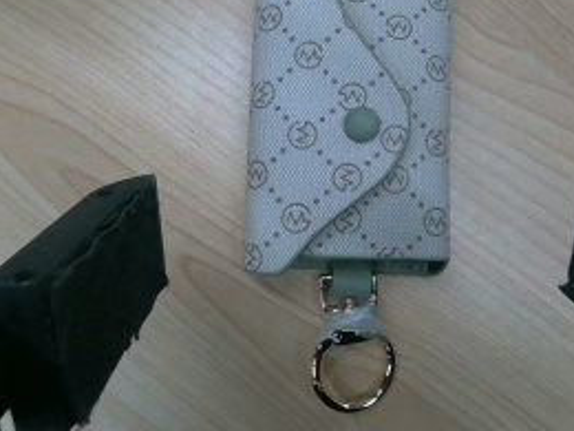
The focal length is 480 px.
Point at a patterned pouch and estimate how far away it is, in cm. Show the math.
Pixel: (349, 113)
Edges: (250, 135), (447, 135)
Apparent size = 447 − 250 = 197 px
Actual size ≈ 6.1 cm
Distance = focal length × actual size / apparent size = 480 × 6.1 / 197 = 14.9 cm
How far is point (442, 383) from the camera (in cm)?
15.9
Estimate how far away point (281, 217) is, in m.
0.137
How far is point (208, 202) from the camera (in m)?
0.161
